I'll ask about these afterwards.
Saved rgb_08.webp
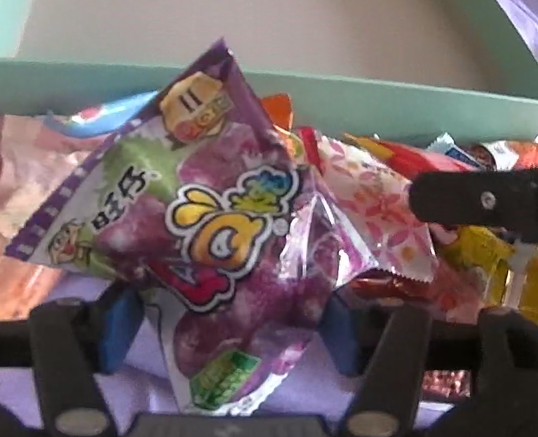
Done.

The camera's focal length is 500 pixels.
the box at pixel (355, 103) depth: 273mm
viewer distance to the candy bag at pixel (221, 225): 129mm
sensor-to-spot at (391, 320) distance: 95mm
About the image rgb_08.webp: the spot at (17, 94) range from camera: 226mm
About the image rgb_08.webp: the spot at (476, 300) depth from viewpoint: 242mm
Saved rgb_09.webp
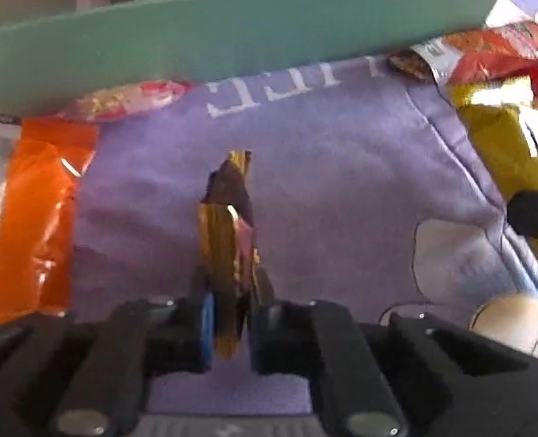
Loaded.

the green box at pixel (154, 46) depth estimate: 200mm
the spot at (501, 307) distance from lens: 204mm
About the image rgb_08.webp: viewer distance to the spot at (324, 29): 362mm
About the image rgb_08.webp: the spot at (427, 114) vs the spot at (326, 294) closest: the spot at (326, 294)
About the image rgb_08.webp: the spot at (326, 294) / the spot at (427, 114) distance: 204mm
